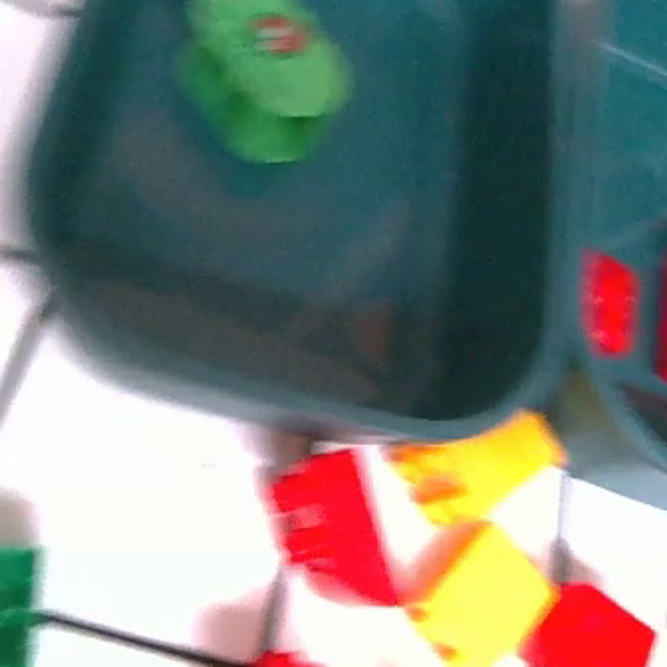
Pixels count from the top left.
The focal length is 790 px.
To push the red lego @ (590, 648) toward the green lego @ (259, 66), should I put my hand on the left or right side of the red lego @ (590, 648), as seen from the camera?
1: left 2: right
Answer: 2
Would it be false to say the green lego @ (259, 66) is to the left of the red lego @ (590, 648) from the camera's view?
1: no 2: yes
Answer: 1
